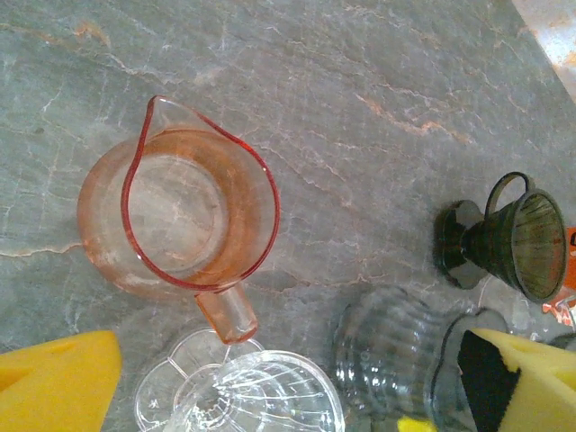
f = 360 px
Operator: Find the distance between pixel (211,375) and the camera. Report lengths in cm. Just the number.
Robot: 23.1
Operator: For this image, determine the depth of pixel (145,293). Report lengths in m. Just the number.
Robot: 0.227
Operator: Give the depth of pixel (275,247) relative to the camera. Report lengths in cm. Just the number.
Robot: 27.7
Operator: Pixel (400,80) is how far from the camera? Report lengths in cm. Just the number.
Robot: 36.2
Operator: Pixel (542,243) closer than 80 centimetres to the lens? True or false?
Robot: True.
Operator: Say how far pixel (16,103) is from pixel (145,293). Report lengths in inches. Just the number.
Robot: 5.2
